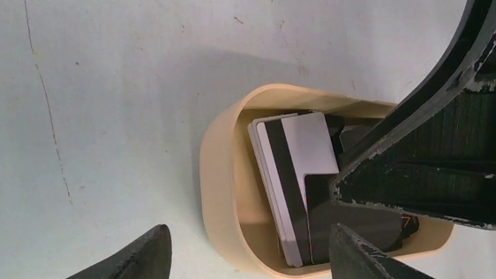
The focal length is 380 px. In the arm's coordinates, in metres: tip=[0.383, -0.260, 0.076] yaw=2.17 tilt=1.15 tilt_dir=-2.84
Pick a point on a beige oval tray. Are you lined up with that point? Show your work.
Beige oval tray: at (229, 198)
Spot straight below the gripper: (182, 240)
Offset right in the picture: about 0.005 m
Offset up in the picture: about 0.018 m
Picture right, in the arm's axes = (cos(yaw), sin(yaw)) = (cos(2.17), sin(2.17)) = (-0.564, 0.826)
Picture up, in the arm's axes = (-sin(yaw), cos(yaw)) = (-0.826, -0.564)
Move = offset right * picture right + offset up * picture up = 0.005 * (-0.564, 0.826) + 0.018 * (-0.826, -0.564) = (-0.018, -0.006) m
New position = tip + move = (0.383, -0.260) + (-0.018, -0.006) = (0.365, -0.266) m
Length of the move = sqrt((-0.018)^2 + (-0.006)^2) = 0.019 m
Lined up (within 0.02 m)? 0.019 < 0.02, so yes
